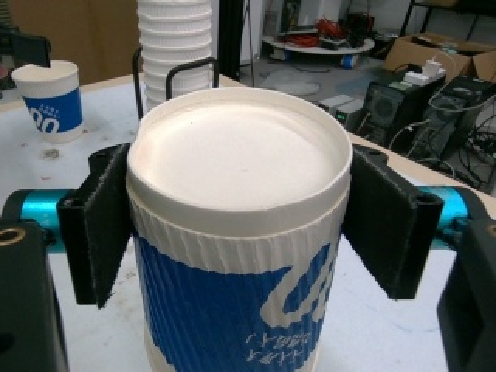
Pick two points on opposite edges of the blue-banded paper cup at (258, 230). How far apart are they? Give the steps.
Real size ≈ 5.4 cm
Edges: (135, 230), (340, 230)
Size in the image = 340 - 135 = 205 px
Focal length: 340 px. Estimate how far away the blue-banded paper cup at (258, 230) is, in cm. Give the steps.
Depth = focal length * real size / size in the image = 340 * 5.4 / 205 = 9.0 cm
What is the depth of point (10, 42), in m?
0.287
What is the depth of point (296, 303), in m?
0.088
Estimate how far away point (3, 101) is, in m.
1.867
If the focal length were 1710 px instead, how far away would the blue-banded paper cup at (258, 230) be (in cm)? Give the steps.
Depth = focal length * real size / size in the image = 1710 * 5.4 / 205 = 45.0 cm
